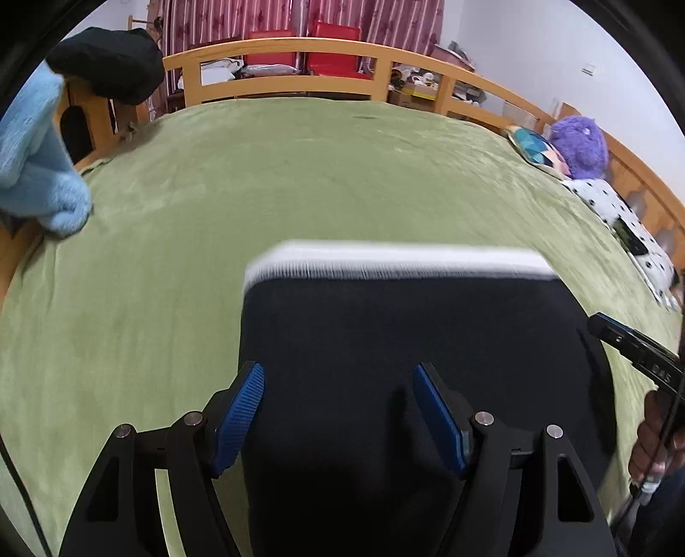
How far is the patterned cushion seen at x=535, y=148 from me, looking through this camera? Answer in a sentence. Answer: The distance from the camera to the patterned cushion seen at x=535, y=148 is 72.3 cm.
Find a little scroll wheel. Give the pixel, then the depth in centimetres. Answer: There isn't a little scroll wheel in this view.
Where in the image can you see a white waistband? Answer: x=398, y=259
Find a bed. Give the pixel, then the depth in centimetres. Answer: x=300, y=180, 36.2 cm
